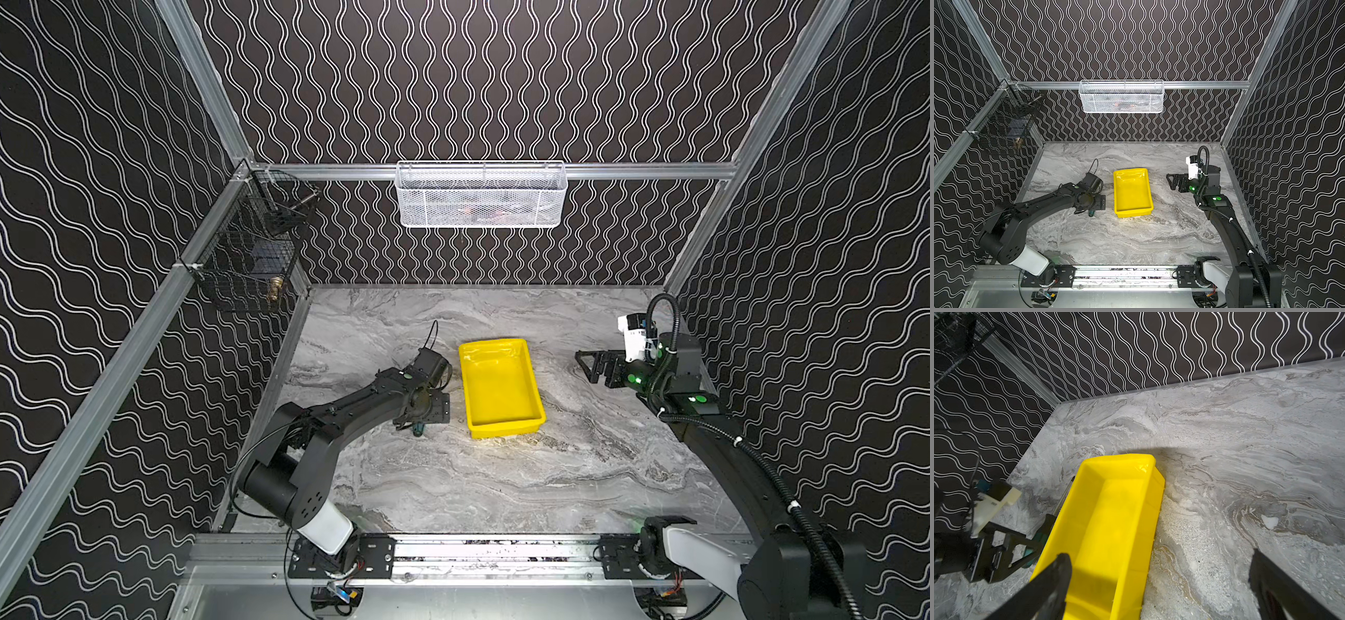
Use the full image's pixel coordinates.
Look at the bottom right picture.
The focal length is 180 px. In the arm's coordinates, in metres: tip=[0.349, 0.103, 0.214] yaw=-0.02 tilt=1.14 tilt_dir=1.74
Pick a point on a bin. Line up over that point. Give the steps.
Bin: at (1108, 521)
Going straight down, the gripper lands at: (1219, 586)
Offset right in the image: about -0.203 m
Offset up in the image: about 0.112 m
Image right, in the arm's axes = (cos(yaw), sin(yaw)) = (cos(-0.02), sin(-0.02)) = (1.000, -0.020)
Image up, in the arm's axes = (-sin(yaw), cos(yaw)) = (0.020, 1.000)
Move = offset right * image right + offset up * image up = -0.203 * (1.000, -0.020) + 0.112 * (0.020, 1.000) = (-0.201, 0.116) m
Target = tip + move = (0.349, 0.103) + (-0.201, 0.116) = (0.148, 0.219) m
Distance to move = sqrt((-0.201)^2 + 0.116^2) = 0.232 m
Lined up already (within 0.02 m)? 0.232 >= 0.02, so no
